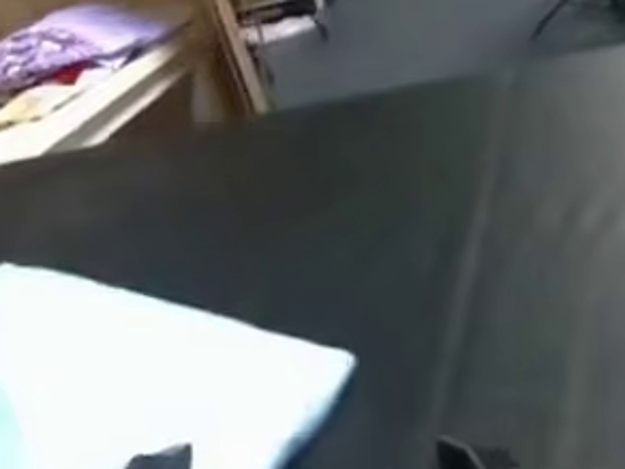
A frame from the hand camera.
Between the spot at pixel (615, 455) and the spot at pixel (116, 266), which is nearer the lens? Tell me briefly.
the spot at pixel (615, 455)
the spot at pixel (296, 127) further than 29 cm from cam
yes
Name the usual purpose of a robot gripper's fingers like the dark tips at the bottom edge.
Grasping and holding objects
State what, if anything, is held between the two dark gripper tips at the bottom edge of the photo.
Nothing visible
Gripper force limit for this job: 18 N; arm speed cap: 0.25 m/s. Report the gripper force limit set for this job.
18 N
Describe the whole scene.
A blurry view looks across a dark surface with a bright white, flat-looking item at the lower left. At the upper left, purple, red and yellowish fabric-like items sit on or in something pale and tan. A grey floor is visible beyond the dark surface, and two dark gripper tips show at the bottom edge.
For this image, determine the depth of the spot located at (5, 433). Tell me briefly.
Close to 28.2 cm.
